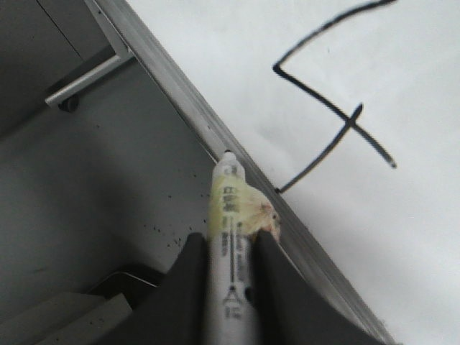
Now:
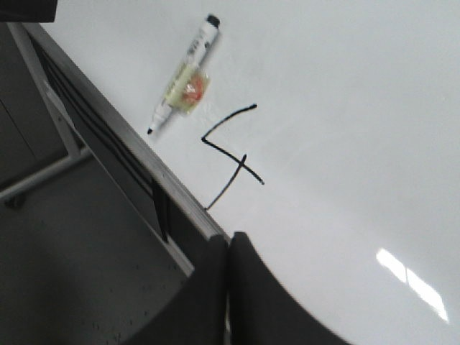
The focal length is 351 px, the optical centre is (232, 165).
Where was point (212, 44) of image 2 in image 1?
out of view
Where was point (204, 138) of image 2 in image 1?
[278, 66]
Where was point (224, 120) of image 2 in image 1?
[321, 30]
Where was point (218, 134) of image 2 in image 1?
[306, 58]
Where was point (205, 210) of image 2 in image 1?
[278, 192]
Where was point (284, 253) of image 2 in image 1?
[425, 295]
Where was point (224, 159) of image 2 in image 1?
[316, 109]
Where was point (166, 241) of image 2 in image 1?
hidden
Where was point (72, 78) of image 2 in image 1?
out of view
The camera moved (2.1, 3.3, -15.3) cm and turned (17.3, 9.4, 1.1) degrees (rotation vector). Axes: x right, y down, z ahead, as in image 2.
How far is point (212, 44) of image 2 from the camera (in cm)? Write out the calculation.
Same point in image 1: out of view, so can't triangulate
Depth ≈ 35.3 cm
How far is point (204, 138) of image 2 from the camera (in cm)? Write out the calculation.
Same point in image 1: (278, 66)
Lens distortion: small
With the camera's turn undone = (278, 66) rotated by (-17.3, -9.4, -1.1) degrees = (218, 175)
Parallax in y = 175 − 138 = 37 px
Pixels from centre = 175 − 165 = 10 px
Depth = (focal length × move down − pixels from centre × move ahead) / parallax = (351 × 3.3 − 10 × (-15.3)) / 37 = (1158.3 − (-153)) / 37 = 1311.3 / 37 = 35.4 cm
